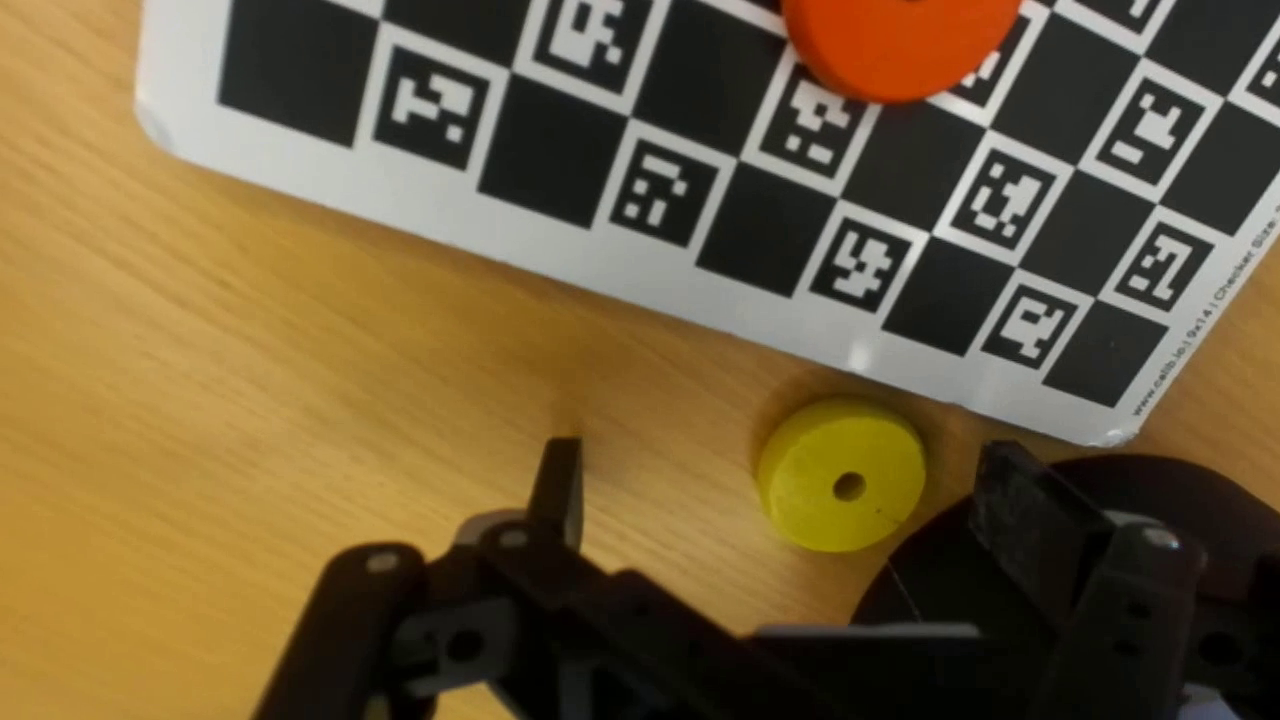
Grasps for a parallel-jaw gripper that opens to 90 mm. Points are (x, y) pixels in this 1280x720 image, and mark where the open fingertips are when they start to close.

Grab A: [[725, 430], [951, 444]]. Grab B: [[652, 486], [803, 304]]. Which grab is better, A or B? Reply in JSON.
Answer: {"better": "A", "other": "misses"}

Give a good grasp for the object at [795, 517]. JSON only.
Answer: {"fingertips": [[720, 521], [957, 404]]}

